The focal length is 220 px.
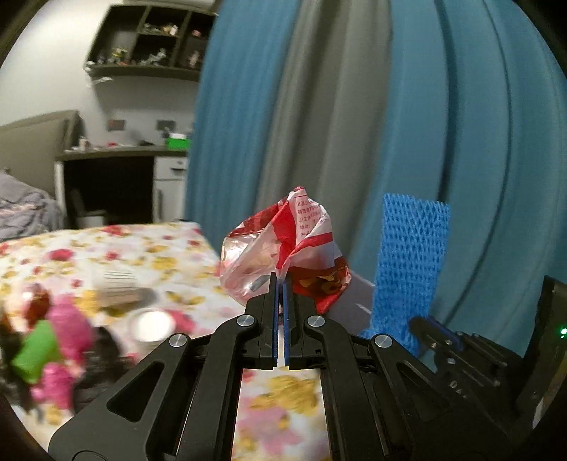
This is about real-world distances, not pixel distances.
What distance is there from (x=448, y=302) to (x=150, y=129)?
2.021 metres

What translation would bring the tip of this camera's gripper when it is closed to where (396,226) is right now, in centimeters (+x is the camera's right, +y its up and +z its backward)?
(11.3, 3.5, -6.1)

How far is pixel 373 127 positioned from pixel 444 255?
0.319 metres

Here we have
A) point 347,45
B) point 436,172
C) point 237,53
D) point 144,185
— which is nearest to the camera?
point 436,172

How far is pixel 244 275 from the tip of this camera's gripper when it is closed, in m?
0.024

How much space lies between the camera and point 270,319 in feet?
0.276

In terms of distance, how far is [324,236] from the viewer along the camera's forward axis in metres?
0.126

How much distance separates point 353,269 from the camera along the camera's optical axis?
1.549 ft

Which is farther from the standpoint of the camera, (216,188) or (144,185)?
(144,185)

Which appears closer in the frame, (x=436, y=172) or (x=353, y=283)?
(x=436, y=172)

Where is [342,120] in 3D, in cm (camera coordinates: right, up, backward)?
(12.4, 21.6, -39.2)

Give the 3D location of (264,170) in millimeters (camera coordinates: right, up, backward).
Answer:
(-46, 150, -560)

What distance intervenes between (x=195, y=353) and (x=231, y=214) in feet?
2.196

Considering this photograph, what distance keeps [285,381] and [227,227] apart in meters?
0.614

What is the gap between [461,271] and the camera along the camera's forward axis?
25.6 cm

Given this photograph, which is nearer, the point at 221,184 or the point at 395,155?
the point at 395,155

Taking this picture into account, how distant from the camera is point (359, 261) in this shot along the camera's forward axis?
45.7cm

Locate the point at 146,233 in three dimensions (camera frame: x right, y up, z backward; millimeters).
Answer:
(-362, -19, -498)

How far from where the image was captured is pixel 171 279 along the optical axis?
1.200 ft

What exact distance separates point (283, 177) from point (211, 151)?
0.571 meters

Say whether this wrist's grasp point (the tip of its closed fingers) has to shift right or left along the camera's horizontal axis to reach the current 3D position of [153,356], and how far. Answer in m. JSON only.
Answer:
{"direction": "left", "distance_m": 0.045}

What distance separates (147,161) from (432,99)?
1411 mm

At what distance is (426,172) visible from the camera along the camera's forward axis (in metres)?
0.310

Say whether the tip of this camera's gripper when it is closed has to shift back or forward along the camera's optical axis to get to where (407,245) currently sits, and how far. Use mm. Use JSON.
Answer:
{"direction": "forward", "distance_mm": 54}

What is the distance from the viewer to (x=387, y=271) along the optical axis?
19.2 centimetres

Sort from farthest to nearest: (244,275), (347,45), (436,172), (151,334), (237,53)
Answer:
1. (237,53)
2. (347,45)
3. (436,172)
4. (151,334)
5. (244,275)

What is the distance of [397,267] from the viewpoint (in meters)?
0.187
